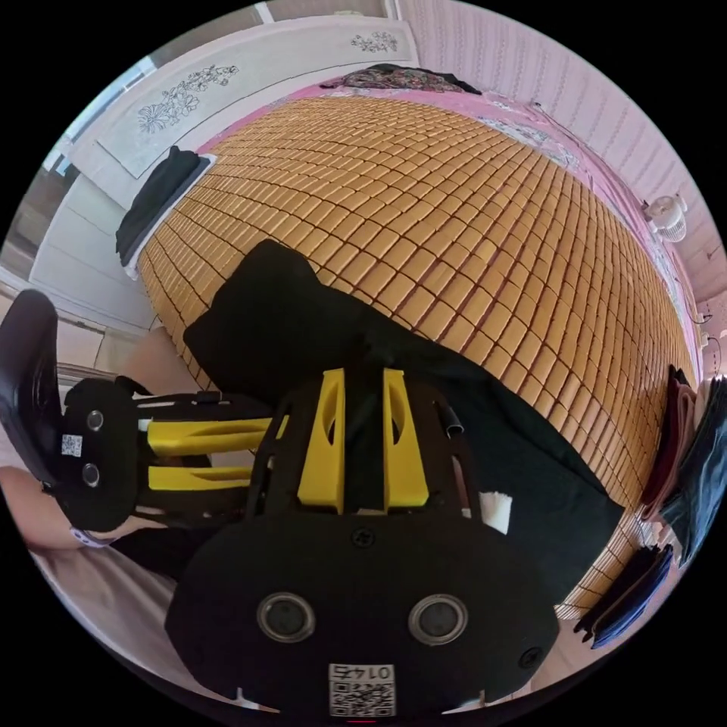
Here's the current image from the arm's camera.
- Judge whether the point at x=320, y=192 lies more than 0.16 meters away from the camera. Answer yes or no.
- yes
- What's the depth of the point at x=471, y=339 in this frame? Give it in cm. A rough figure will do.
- 18 centimeters
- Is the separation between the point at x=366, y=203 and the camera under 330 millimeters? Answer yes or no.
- yes
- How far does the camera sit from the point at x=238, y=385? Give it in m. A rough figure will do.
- 0.19 meters
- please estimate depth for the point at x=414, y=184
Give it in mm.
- 210 millimeters
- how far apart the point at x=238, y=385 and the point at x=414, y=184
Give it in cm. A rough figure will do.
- 32 centimeters
